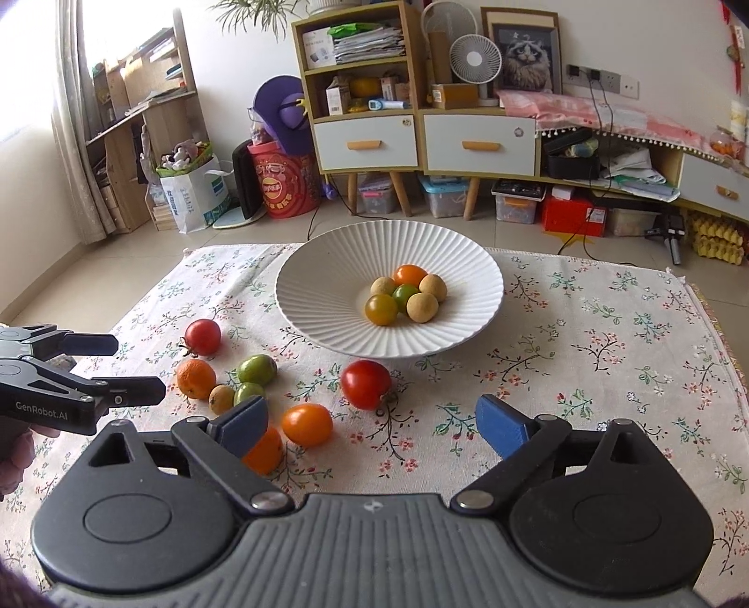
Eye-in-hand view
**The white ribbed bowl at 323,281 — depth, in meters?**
0.341 m.

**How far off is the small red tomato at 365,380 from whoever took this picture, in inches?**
9.5 in.

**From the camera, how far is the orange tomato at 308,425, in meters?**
0.222 m.

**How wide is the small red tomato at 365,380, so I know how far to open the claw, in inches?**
1.4 in.

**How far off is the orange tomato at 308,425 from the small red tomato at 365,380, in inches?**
2.0 in.

